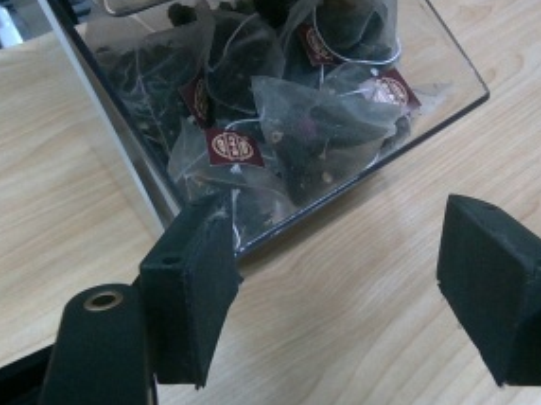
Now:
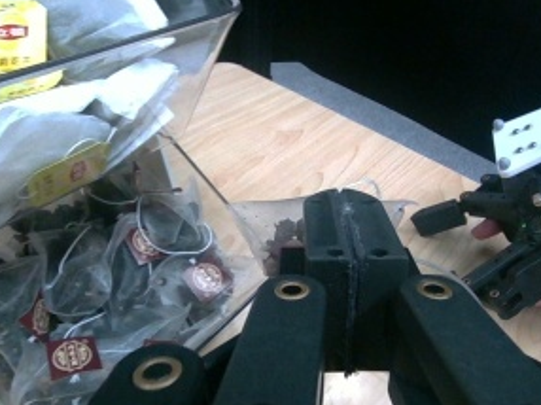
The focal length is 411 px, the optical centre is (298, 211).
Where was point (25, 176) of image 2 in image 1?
out of view
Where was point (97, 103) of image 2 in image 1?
out of view
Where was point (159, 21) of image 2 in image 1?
out of view
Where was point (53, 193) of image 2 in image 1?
out of view
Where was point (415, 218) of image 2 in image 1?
out of view
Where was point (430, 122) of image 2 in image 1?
out of view
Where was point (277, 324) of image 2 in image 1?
on the gripper
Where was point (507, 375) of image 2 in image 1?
on the gripper
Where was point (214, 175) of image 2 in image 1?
hidden
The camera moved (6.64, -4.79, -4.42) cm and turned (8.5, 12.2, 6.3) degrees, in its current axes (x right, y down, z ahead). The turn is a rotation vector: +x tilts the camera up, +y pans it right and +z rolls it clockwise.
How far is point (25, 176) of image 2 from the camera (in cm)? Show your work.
Match in image 1: out of view, so can't triangulate
Estimated depth ≈ 13.8 cm
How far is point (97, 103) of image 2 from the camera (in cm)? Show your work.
Match in image 1: out of view, so can't triangulate
Estimated depth ≈ 15.4 cm
